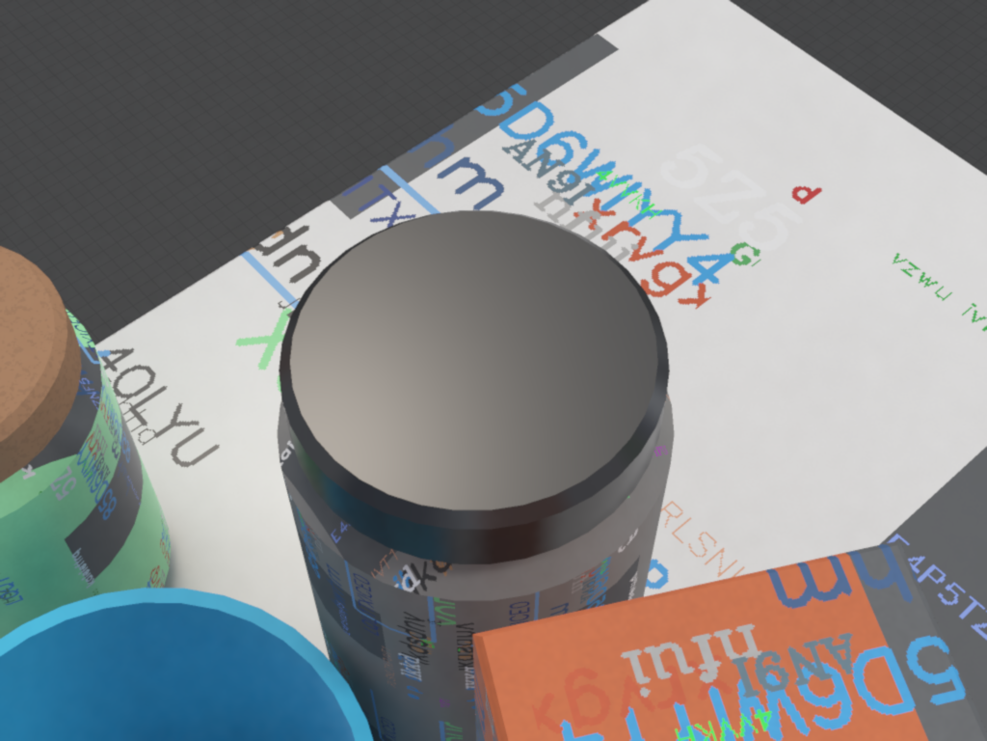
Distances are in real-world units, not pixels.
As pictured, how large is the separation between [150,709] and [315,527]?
0.099 meters

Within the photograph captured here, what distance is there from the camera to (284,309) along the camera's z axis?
398mm

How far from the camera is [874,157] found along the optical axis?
0.432m

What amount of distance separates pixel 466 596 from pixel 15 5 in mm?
1358

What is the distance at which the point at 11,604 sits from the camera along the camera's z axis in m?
0.293

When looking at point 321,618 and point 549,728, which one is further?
point 321,618

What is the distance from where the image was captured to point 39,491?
0.271 metres

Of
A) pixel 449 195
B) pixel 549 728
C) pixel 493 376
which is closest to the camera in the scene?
pixel 549 728

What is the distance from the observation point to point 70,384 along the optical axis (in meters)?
0.273

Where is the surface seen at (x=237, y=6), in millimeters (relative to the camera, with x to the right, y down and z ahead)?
(-264, -375, 1404)

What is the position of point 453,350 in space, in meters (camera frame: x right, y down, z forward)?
(-0.006, -0.003, 0.210)

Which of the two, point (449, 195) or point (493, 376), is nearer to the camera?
point (493, 376)

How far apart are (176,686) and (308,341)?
107 millimetres

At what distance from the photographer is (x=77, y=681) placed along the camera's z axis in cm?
26.7

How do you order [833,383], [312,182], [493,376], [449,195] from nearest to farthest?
[493,376] < [833,383] < [449,195] < [312,182]

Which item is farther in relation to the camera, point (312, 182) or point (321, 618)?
point (312, 182)

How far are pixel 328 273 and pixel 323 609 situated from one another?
6.5 centimetres

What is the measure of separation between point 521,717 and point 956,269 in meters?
0.317

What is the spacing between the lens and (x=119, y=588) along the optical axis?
316mm

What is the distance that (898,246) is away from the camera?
1.349 feet

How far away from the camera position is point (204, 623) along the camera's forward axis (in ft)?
0.841

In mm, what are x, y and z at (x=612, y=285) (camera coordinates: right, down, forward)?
(19, -14, 218)

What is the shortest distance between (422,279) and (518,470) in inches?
1.52
